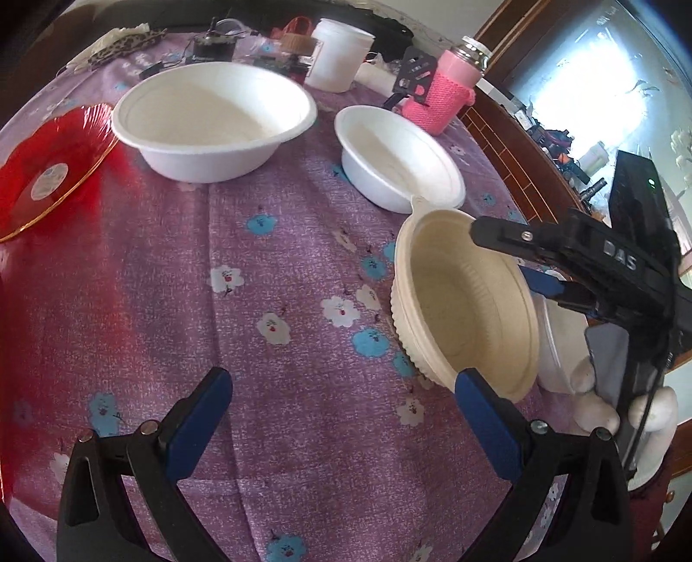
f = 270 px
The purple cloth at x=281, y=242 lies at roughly 16 centimeters from the camera.
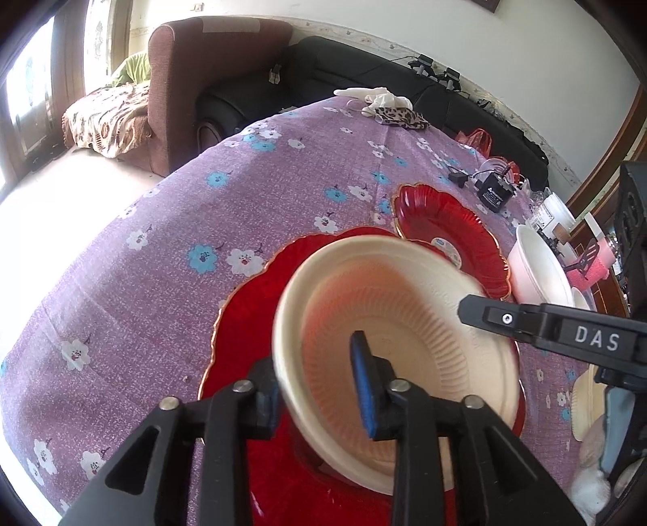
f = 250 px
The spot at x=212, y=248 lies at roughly 16 centimeters from the camera.
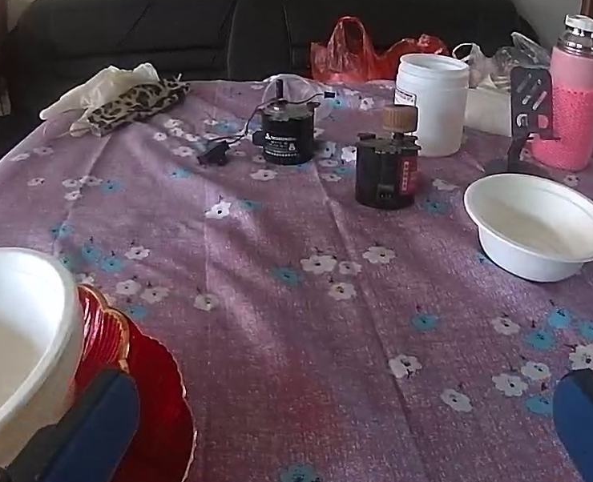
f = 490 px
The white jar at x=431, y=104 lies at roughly 51 centimeters from the camera.
